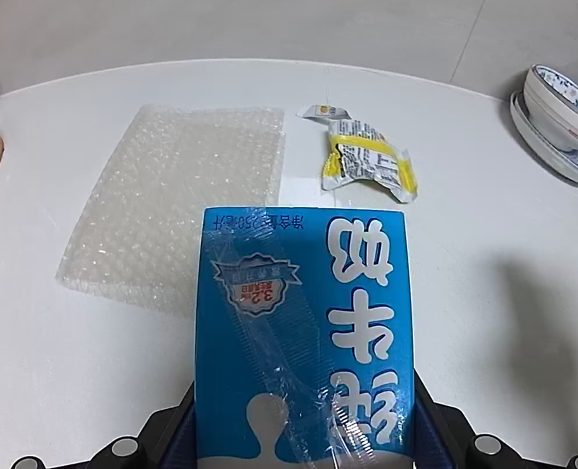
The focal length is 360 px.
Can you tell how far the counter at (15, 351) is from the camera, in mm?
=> Approx. 223 mm.
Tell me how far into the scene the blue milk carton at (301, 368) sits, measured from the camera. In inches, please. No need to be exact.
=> Approx. 4 in.
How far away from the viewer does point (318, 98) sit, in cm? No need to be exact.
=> Approx. 42 cm.
